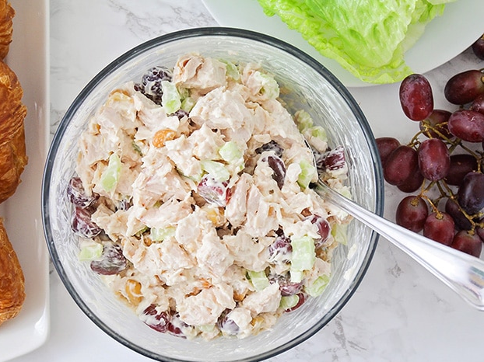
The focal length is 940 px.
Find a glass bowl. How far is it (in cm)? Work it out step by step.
Location: (296, 95)
Edges: (105, 330), (322, 67)
Apparent size = √((322 - 105)² + (330 - 67)²) = 341 px
True size ≈ 22.5 cm
Depth = focal length × true size / apparent size = 940 × 22.5 / 341 = 62.0 cm
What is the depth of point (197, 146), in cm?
57.5
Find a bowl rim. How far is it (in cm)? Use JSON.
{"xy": [135, 54], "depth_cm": 60.4}
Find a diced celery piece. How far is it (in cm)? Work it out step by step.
Location: (111, 173)
Edges: (106, 190), (116, 154)
Apparent size = √((116 - 106)² + (190 - 154)²) = 37 px
True size ≈ 2.4 cm
Depth = focal length × true size / apparent size = 940 × 2.4 / 37 = 61.0 cm
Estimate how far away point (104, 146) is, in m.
0.602
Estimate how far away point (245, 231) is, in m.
0.584
